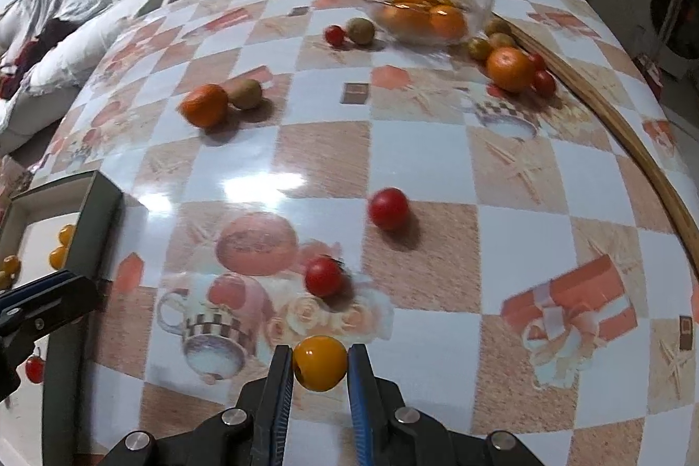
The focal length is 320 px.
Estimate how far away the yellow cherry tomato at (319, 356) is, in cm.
11.8
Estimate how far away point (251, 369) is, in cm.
17.1
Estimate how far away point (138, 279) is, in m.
0.206
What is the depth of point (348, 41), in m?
0.235
